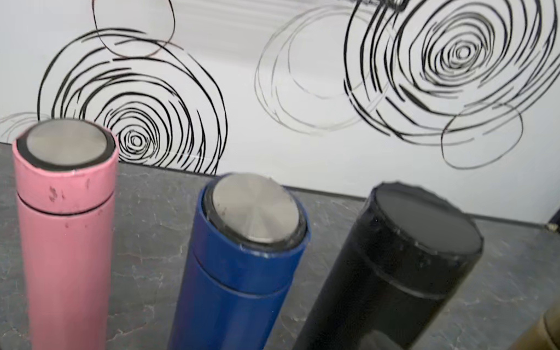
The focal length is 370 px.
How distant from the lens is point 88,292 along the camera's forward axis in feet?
0.808

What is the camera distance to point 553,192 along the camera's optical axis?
782 millimetres

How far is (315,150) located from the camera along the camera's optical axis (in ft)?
2.149

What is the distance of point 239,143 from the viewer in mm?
622

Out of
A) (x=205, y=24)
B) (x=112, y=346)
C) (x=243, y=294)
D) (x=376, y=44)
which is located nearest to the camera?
(x=243, y=294)

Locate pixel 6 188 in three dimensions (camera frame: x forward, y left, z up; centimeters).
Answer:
(42.6, 36.7, -2.1)

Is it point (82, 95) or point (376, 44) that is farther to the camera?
point (376, 44)

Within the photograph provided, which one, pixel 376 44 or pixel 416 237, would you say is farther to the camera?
pixel 376 44

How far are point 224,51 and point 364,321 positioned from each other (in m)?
0.396

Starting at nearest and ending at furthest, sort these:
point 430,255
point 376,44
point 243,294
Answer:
1. point 243,294
2. point 430,255
3. point 376,44

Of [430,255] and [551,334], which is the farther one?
[551,334]

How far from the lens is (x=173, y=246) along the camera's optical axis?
0.457 meters

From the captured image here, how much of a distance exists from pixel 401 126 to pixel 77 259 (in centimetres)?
55.6

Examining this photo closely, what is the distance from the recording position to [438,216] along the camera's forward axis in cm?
25.9

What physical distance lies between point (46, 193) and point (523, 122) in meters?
0.717

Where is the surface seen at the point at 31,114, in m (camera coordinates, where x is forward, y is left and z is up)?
(0.515, 0.403, 0.090)

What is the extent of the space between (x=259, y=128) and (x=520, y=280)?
411 mm

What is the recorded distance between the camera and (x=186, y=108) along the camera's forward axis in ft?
1.875

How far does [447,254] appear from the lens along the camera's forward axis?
9.19 inches

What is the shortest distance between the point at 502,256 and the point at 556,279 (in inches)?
2.63

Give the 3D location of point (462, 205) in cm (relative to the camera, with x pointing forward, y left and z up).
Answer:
(76.8, -30.6, -4.5)

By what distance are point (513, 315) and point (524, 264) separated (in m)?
0.127

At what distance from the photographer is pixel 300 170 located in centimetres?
67.0
